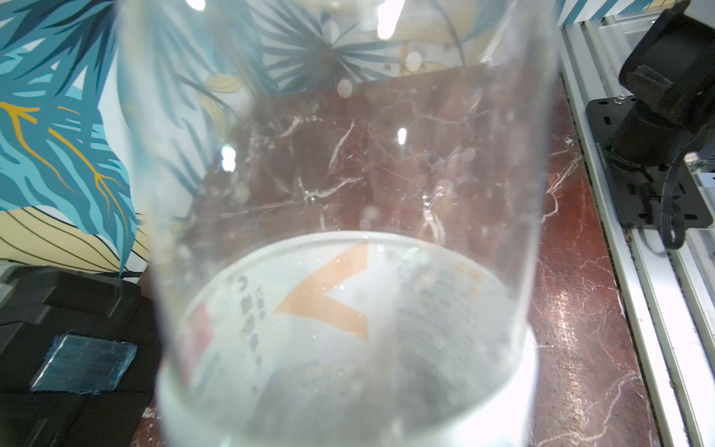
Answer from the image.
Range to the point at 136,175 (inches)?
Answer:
19.3 inches
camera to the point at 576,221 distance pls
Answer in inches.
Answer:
12.1 inches
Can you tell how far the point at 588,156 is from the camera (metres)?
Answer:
0.344 metres
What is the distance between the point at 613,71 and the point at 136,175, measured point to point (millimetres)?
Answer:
860 millimetres
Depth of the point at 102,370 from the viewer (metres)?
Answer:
0.277 metres
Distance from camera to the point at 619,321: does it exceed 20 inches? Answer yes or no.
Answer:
no
